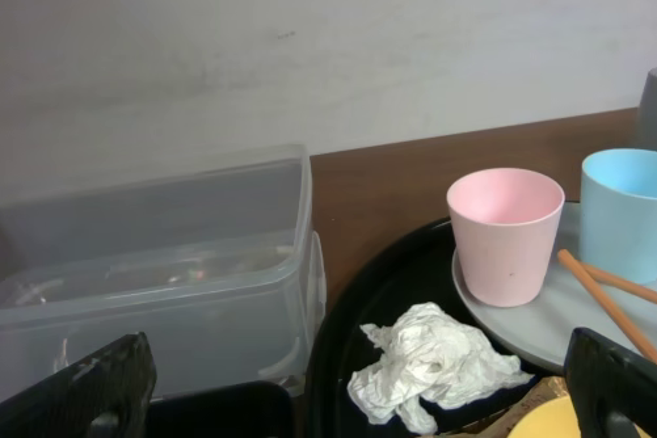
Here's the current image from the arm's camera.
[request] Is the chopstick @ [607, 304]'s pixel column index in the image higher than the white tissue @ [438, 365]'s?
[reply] yes
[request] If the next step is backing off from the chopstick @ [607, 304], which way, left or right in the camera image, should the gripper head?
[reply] left
